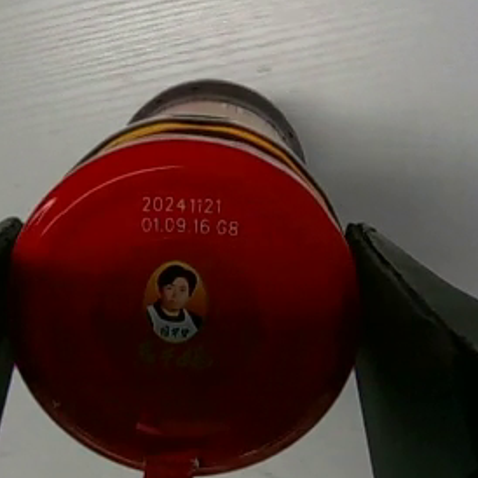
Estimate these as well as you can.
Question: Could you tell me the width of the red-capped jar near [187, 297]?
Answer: 2.5 inches

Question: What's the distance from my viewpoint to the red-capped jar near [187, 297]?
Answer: 4.7 inches

